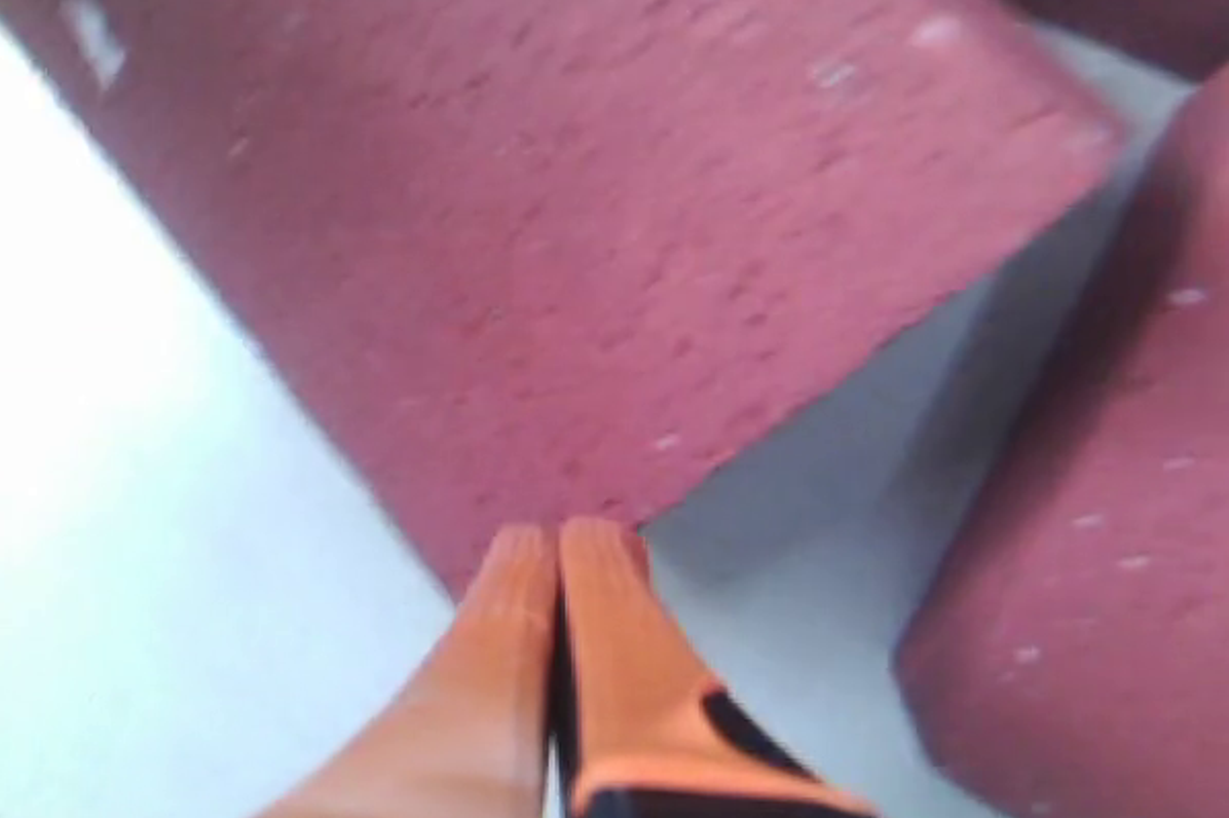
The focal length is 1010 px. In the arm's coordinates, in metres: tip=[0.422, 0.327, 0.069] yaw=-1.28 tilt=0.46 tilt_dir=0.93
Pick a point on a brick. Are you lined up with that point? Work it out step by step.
Brick: pixel (568, 175)
Spot straight below the gripper: (673, 497)
Gap right in the picture ≈ -0.003 m
Gap up in the picture ≈ 0.051 m
Picture right, in the arm's axes = (cos(yaw), sin(yaw)) = (cos(-1.28), sin(-1.28)) = (0.287, -0.958)
Picture up, in the arm's axes = (-sin(yaw), cos(yaw)) = (0.958, 0.287)
Move = gap right × picture right + gap up × picture up = -0.003 × (0.287, -0.958) + 0.051 × (0.958, 0.287) = (0.048, 0.018) m
Target = tip + move = (0.422, 0.327) + (0.048, 0.018) = (0.470, 0.345) m
Distance to move = √(0.048² + 0.018²) = 0.051 m
Lined up (within 0.02 m)? 0.051 ≥ 0.02, so no
